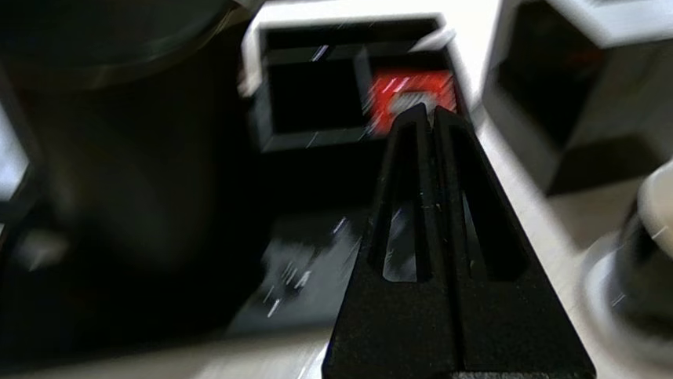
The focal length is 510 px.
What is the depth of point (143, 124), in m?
0.256
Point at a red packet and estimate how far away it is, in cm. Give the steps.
Location: (405, 89)
Endpoints: (372, 102), (455, 100)
Apparent size = √((455 − 372)² + (102 − 100)²) = 83 px
Real size ≈ 7.0 cm
Depth = focal length × real size / apparent size = 510 × 7.0 / 83 = 43.0 cm
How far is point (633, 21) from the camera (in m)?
0.341
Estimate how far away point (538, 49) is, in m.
0.397
